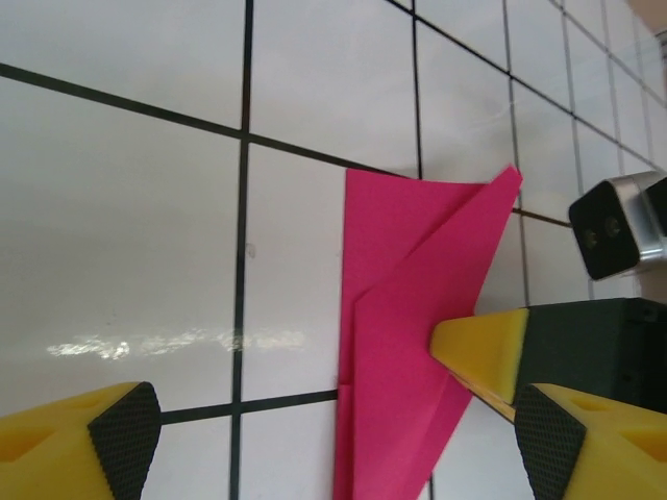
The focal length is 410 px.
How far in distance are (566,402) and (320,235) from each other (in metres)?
0.113

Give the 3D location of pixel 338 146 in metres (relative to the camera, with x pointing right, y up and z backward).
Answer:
(0.003, 0.048, -0.186)

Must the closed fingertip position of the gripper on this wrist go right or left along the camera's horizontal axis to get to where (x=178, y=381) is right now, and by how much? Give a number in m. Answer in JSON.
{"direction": "left", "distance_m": 0.051}

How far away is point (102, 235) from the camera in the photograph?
0.125m

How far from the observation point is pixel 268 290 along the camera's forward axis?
156 mm

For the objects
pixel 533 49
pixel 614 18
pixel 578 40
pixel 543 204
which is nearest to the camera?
pixel 543 204

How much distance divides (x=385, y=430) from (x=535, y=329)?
0.076 m

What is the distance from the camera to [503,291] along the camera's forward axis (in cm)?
25.2

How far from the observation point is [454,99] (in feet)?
0.806

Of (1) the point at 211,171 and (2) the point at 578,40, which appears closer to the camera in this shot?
(1) the point at 211,171

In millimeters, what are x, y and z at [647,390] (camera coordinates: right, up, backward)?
(114, -50, -147)

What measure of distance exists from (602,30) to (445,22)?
0.286 metres

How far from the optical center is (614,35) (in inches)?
17.47

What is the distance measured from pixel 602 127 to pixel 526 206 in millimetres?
186

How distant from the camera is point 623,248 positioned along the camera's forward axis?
0.584 ft

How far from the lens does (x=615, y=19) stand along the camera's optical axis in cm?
45.1

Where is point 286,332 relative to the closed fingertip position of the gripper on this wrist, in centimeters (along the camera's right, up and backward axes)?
(-1.9, 0.3, -6.5)

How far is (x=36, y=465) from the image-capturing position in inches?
2.38

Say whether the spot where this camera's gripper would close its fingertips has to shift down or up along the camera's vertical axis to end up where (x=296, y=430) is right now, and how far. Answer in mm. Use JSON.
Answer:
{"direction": "down", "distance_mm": 33}

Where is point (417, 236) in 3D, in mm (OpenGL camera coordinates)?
(44, 8, -210)

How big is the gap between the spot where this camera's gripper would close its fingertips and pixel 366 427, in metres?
0.089

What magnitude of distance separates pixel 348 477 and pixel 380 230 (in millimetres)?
107

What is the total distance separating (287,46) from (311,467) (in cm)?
17.2

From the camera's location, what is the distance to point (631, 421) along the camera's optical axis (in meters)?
0.072

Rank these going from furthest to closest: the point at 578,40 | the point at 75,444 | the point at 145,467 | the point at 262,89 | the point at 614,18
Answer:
the point at 614,18, the point at 578,40, the point at 262,89, the point at 145,467, the point at 75,444
